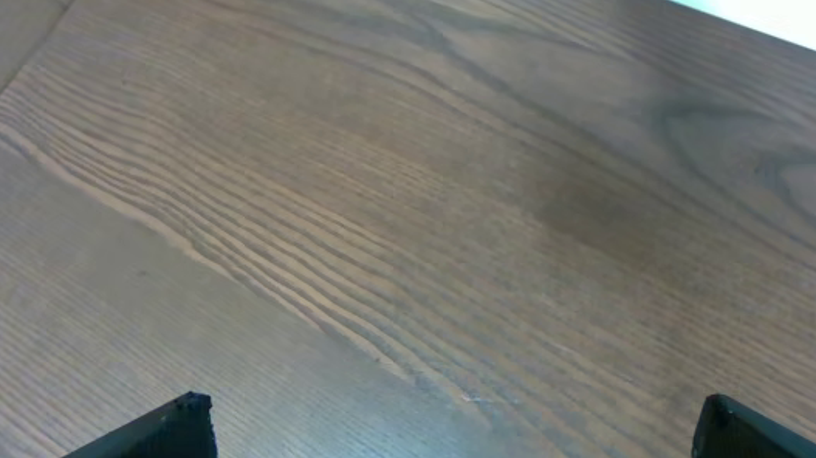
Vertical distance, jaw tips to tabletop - 25.4 cm
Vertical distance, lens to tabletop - 35.4 cm
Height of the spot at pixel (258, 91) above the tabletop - 0.0 cm
